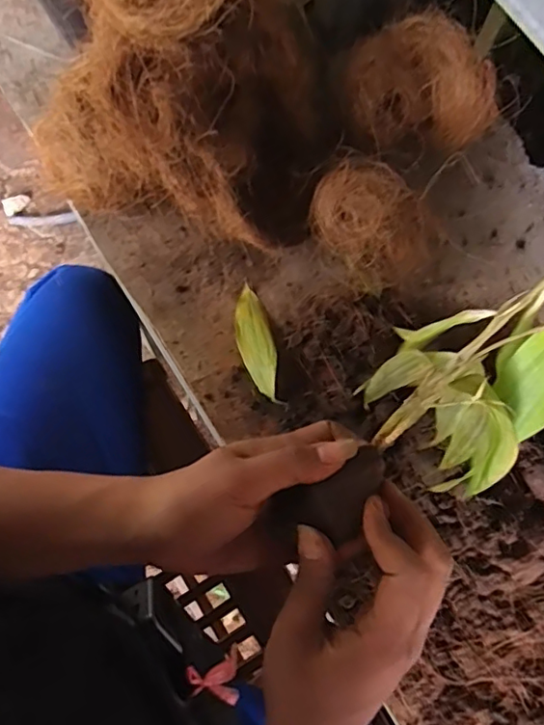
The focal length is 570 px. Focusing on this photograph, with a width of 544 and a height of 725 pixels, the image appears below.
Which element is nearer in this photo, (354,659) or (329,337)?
(354,659)

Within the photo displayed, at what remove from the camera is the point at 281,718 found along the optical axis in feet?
0.955

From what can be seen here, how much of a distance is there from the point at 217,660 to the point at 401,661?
0.239 m

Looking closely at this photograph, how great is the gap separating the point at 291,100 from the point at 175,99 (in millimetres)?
138

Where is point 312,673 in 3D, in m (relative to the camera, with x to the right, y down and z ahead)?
(0.021, 0.161, 0.286)

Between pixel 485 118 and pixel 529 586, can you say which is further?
pixel 485 118

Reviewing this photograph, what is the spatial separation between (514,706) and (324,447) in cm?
29.2

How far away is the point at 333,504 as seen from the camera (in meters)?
0.301

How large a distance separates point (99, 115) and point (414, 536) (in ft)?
1.362

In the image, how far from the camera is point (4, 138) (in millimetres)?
1295

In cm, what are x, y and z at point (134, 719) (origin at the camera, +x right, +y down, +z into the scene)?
(-9.2, 23.9, 36.6)

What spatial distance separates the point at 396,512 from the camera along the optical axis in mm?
312

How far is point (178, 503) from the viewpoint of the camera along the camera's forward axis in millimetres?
295

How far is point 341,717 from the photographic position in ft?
0.912

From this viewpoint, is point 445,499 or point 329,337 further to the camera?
point 329,337

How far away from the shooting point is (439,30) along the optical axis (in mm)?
503

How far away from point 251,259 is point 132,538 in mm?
307

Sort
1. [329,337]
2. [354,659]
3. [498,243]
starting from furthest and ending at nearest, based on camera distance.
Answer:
[498,243] → [329,337] → [354,659]

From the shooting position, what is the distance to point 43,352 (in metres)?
0.625

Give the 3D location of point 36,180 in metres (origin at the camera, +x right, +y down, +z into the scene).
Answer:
(-0.504, -0.384, 1.240)

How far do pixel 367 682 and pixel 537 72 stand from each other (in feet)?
3.452

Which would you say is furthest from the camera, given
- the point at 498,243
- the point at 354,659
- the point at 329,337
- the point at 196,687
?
the point at 498,243

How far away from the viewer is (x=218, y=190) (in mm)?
461
